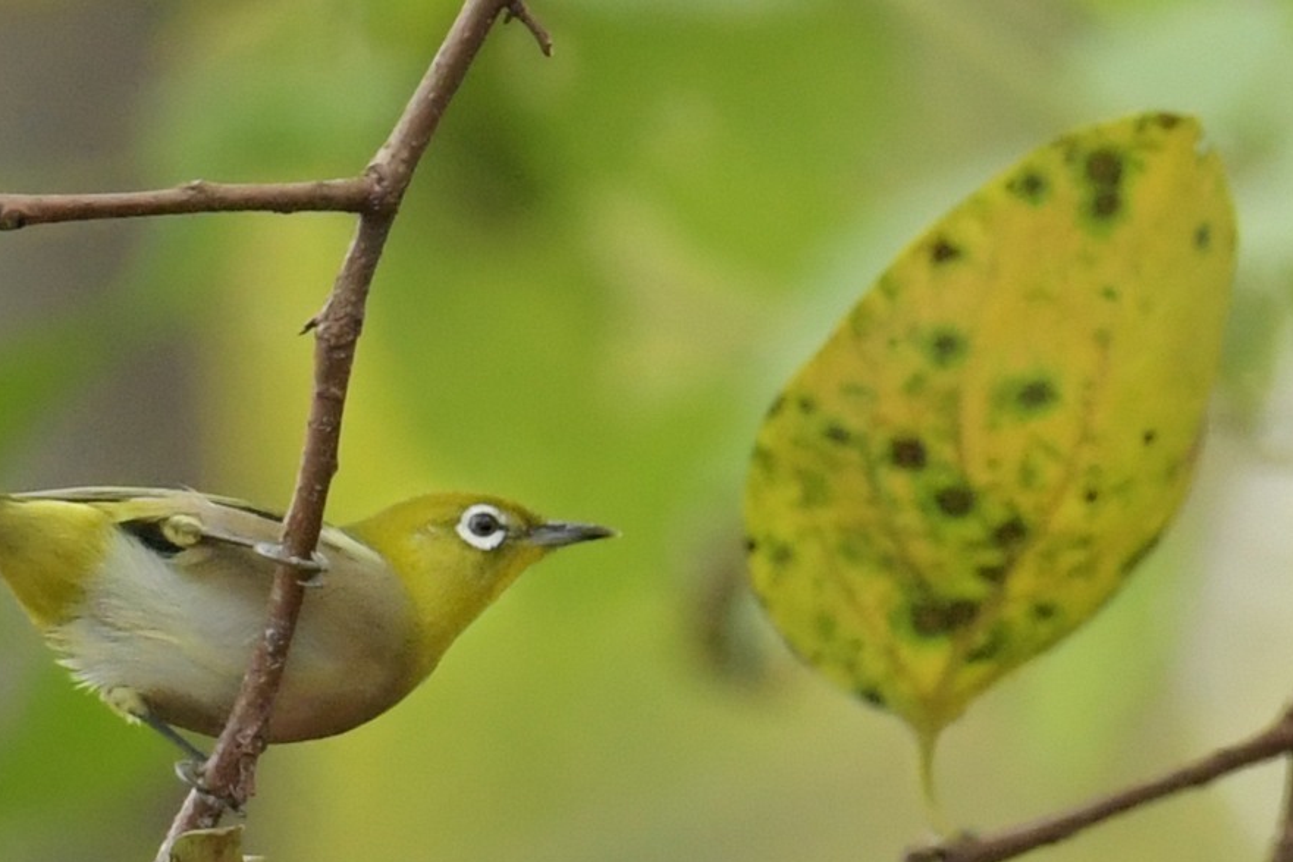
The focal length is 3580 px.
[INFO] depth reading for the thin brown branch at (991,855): 51 cm.
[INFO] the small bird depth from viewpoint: 52 cm.
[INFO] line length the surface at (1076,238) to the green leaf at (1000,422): 3 cm.
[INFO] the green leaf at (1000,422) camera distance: 52 cm.
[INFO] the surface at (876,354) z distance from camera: 51 cm.
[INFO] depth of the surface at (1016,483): 53 cm.
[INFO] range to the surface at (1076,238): 50 cm.
